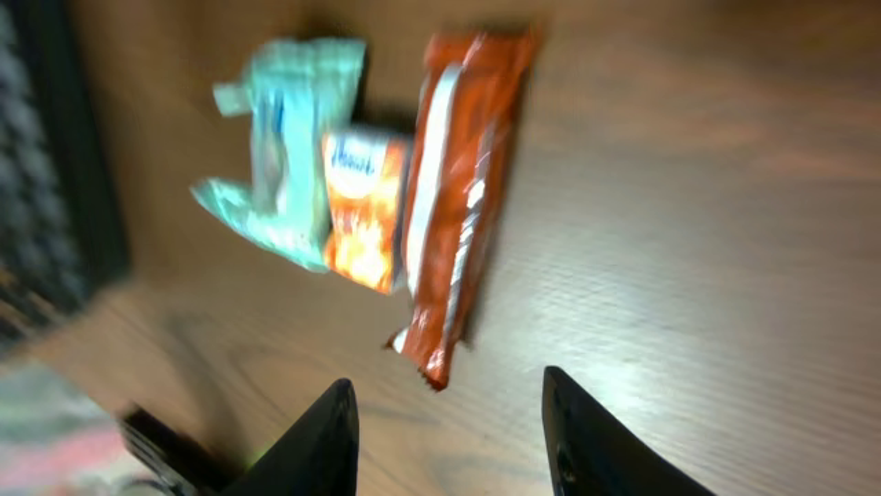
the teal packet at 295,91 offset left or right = Left by 6.8 centimeters.
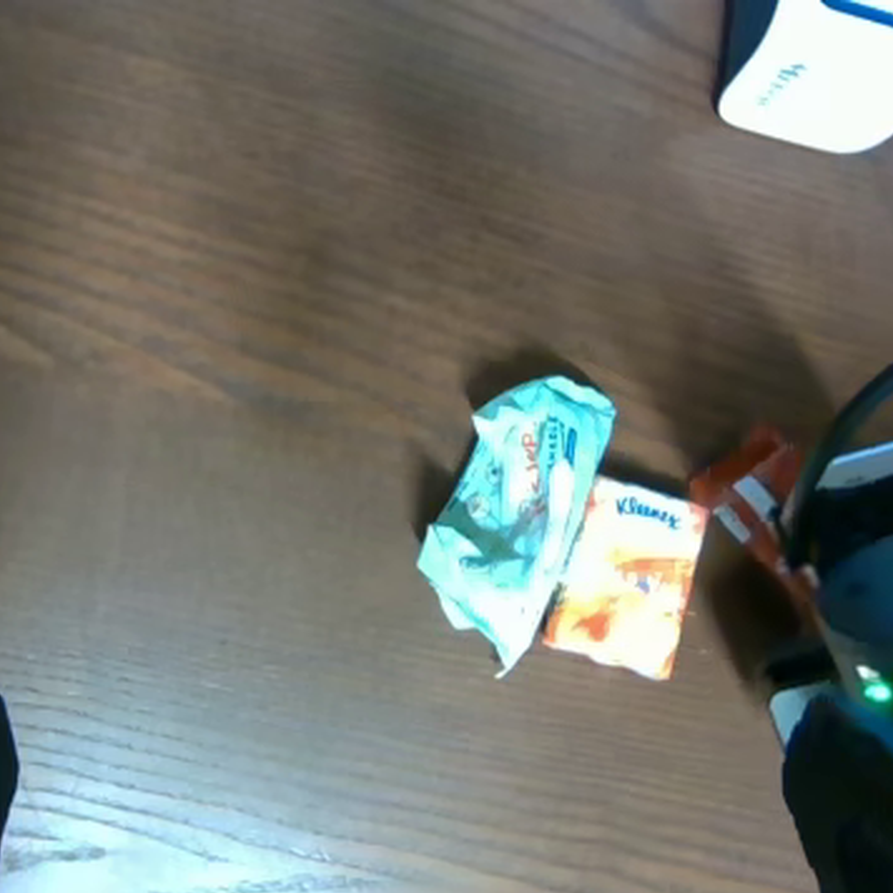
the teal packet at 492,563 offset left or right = Right by 3.7 centimeters.
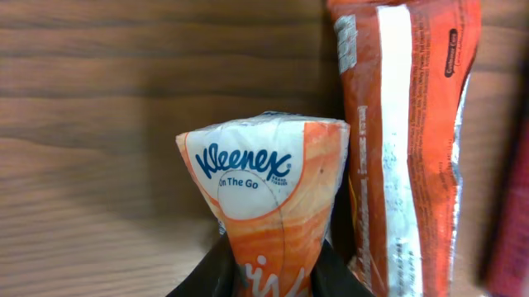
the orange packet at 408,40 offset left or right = Right by 4.4 centimeters.
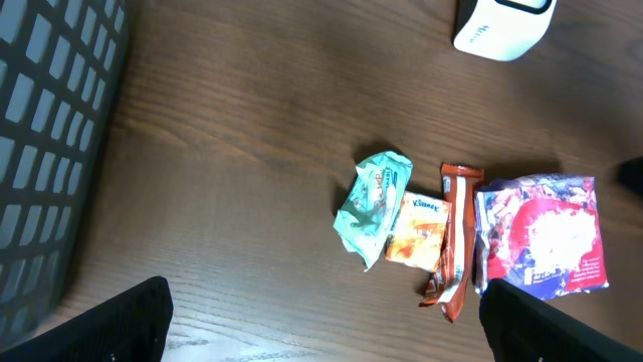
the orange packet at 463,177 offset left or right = Right by 15.5 centimeters.
